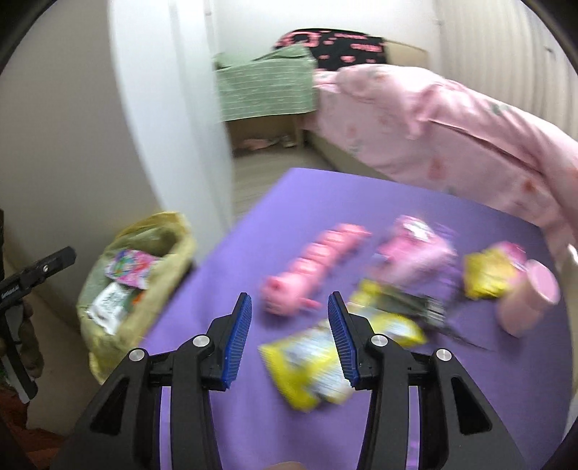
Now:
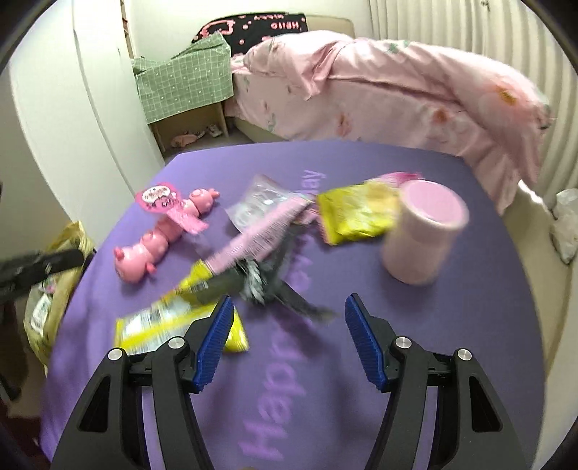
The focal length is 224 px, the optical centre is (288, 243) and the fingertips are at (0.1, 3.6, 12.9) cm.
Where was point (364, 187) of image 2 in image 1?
[491, 255]
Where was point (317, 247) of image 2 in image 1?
[457, 297]
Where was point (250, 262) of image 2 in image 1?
[428, 297]
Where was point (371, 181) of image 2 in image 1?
[494, 250]
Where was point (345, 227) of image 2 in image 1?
[481, 287]
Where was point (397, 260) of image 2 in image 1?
[510, 317]
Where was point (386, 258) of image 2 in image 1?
[501, 314]
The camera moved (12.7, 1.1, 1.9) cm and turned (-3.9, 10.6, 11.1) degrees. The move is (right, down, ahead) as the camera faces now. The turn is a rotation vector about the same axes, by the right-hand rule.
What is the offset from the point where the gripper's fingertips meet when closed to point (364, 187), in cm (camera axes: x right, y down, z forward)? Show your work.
In image 1: (491, 255)
Lens distortion: too large to triangulate
Estimated depth ≈ 20.4 cm
Right of the camera ≈ 7.4 cm
Down from the camera ≈ -5.4 cm
From the fingertips = (right, down, depth) − fingertips = (7.4, -5.4, 20.4) − (0.1, 3.6, 12.9) = (7.3, -9.0, 7.5) cm
Between the fingers? no
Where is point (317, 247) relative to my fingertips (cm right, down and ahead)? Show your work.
In image 1: (457, 297)
Lens distortion: too large to triangulate
Estimated depth ≈ 19.5 cm
Right of the camera = (x − centre x) × depth ÷ focal length = (317 − 288) × 19.5 ÷ 224 = 2.5 cm
Down from the camera = (y − centre y) × depth ÷ focal length = (247 − 243) × 19.5 ÷ 224 = 0.3 cm
From the fingertips = (right, down, depth) − fingertips = (2.5, 0.3, 19.5) − (0.1, 3.6, 12.9) = (2.4, -3.3, 6.6) cm
Between the fingers? no
